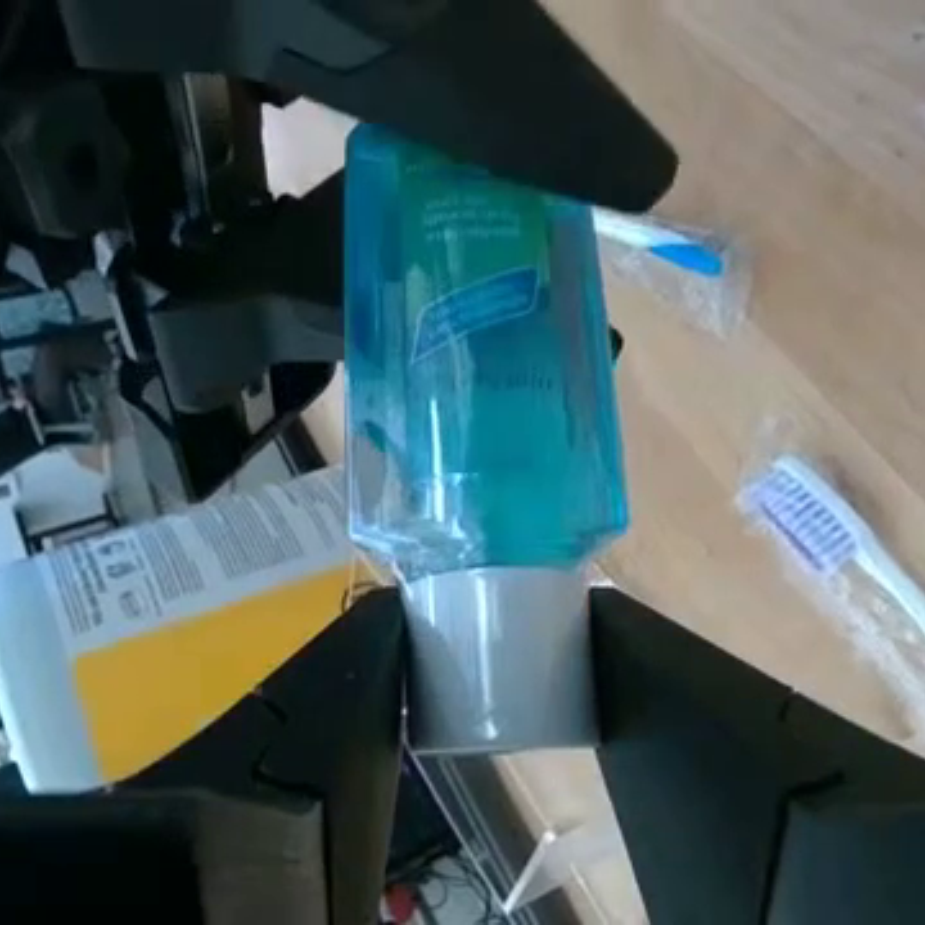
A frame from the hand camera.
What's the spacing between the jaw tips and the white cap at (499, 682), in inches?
About 0.7 inches.
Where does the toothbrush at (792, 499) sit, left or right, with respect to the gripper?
Right.
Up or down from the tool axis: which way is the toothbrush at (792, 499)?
Down.
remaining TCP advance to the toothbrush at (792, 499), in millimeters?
About 100 millimeters.
